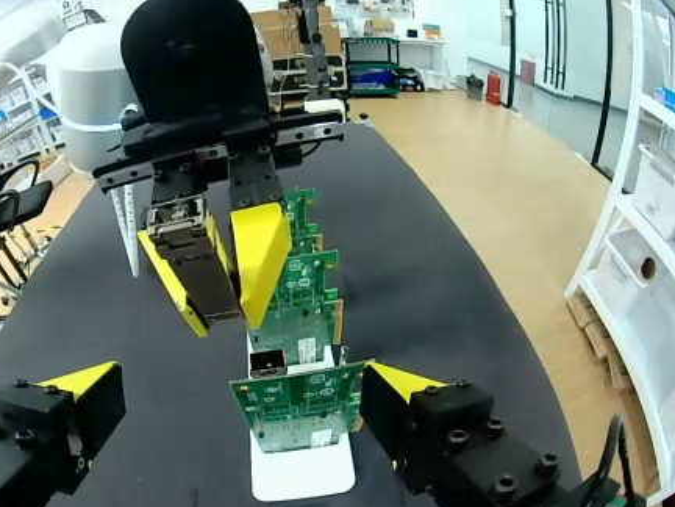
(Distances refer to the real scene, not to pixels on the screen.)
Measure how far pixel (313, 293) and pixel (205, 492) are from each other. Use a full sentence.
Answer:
The estimated distance from pixel (205, 492) to pixel (313, 293) is 7.1 inches.
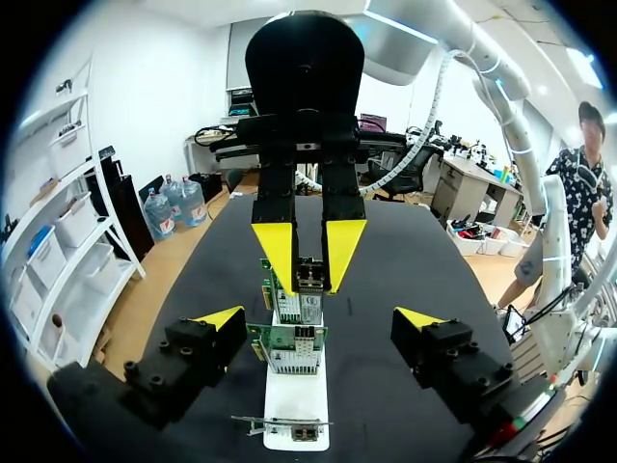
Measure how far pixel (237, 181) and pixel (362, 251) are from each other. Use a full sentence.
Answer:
The estimated distance from pixel (362, 251) to pixel (237, 181) is 43.6 inches.
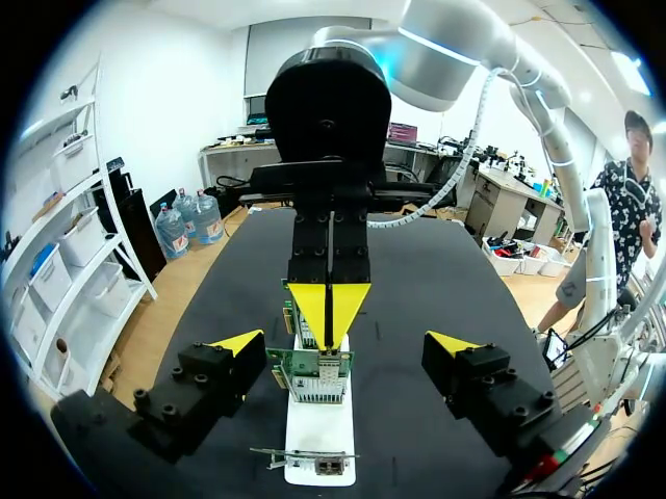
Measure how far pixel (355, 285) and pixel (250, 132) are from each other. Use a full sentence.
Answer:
The estimated distance from pixel (250, 132) to pixel (355, 285) is 133.0 inches.
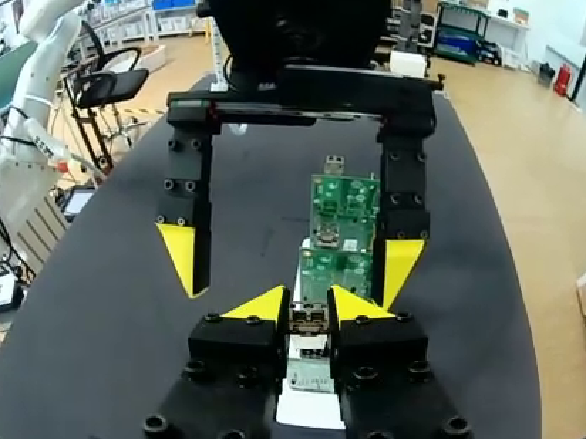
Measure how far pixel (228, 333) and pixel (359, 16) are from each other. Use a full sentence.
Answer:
The estimated distance from pixel (359, 16) to pixel (228, 333) is 4.4 inches.
